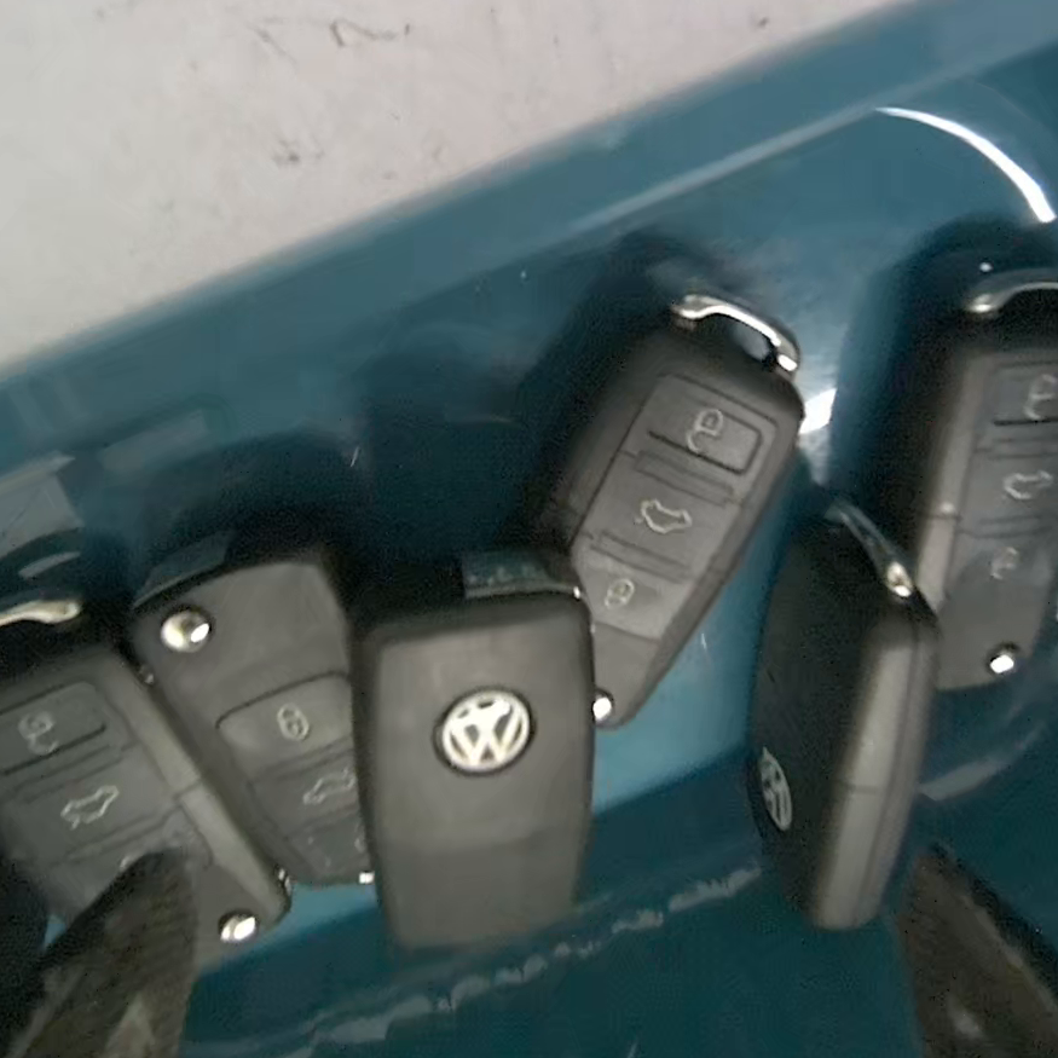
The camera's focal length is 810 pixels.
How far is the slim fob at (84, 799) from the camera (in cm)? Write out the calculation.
True span ~ 3.1 cm
Edges: (9, 856), (174, 732)
Span in pixels = sqrt((174 - 9)**2 + (856 - 732)**2) = 206 px
Depth = focal length * true span / span in pixels = 810 * 3.1 / 206 = 12.2 cm
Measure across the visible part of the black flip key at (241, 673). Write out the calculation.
True span ~ 4.5 cm
Edges: (230, 540), (256, 838)
Span in pixels = sqrt((256 - 230)**2 + (838 - 540)**2) = 299 px
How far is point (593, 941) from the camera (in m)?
0.160
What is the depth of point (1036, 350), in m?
0.115
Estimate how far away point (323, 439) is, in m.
0.119
